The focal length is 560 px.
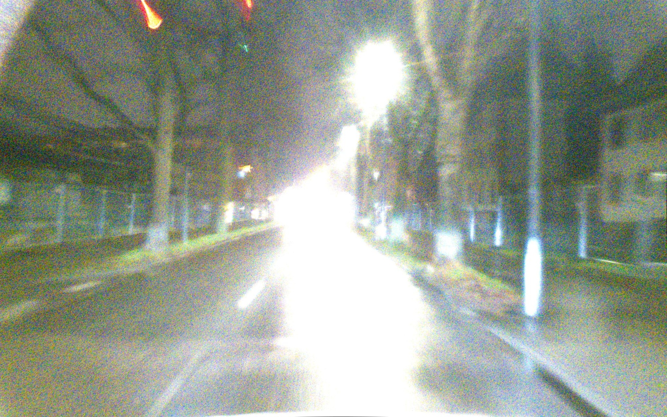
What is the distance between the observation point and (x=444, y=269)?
41.4 ft

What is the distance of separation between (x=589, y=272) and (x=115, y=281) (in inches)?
427

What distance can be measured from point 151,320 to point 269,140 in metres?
48.5

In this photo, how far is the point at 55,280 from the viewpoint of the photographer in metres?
11.3

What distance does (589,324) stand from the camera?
24.3ft

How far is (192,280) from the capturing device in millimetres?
11808

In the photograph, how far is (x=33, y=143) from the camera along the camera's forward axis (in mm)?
33028

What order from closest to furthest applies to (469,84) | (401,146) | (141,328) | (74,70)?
(141,328), (469,84), (74,70), (401,146)

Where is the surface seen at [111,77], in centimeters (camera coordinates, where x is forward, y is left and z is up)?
(1849, 750, 401)

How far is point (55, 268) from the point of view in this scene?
12.8 metres

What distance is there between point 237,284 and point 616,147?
83.4 ft

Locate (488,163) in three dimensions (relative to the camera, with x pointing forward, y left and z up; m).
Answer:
(52.49, -13.99, 3.72)

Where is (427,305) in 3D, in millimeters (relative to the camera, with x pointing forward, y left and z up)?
(8765, -1380, -1496)

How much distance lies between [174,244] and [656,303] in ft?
55.1

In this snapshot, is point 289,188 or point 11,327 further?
point 289,188

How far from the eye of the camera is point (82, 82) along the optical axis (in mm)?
17131

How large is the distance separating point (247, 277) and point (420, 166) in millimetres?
12459

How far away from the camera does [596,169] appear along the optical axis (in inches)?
1310

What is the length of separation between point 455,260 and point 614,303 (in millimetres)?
4424

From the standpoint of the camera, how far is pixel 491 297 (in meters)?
9.22

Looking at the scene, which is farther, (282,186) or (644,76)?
(282,186)

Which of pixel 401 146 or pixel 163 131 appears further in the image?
pixel 401 146

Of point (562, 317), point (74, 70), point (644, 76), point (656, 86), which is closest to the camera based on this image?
point (562, 317)
